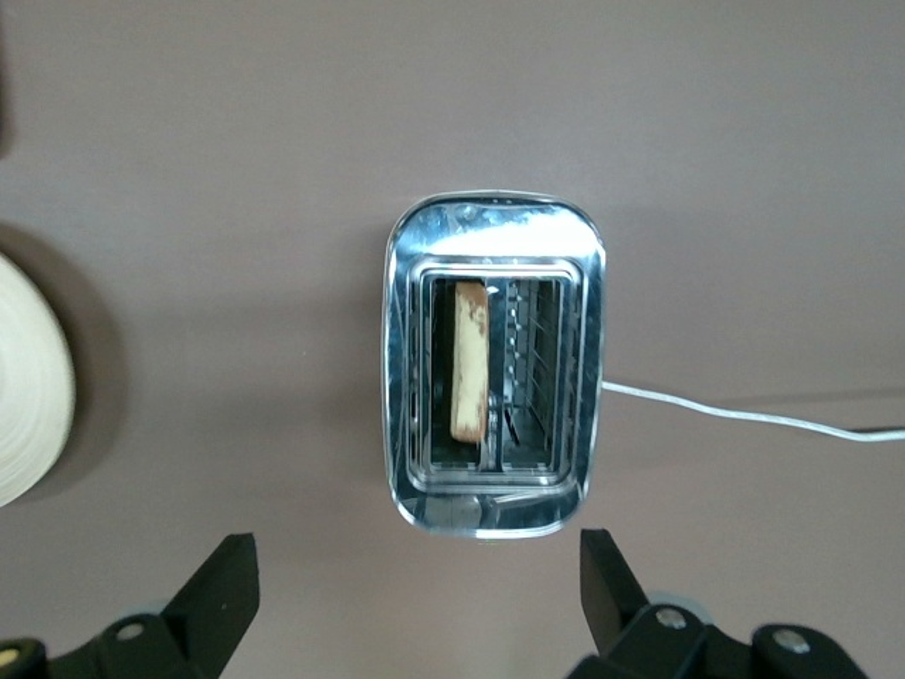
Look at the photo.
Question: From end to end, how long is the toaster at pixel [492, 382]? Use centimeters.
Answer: 24.9 centimeters.

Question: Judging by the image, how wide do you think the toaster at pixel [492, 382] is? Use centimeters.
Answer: 15.6 centimeters.

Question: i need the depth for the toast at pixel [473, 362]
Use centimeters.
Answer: 36.3 centimeters.

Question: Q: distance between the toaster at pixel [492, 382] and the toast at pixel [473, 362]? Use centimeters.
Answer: 3.4 centimeters.

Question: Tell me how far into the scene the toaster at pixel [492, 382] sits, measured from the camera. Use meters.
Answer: 0.390 meters.

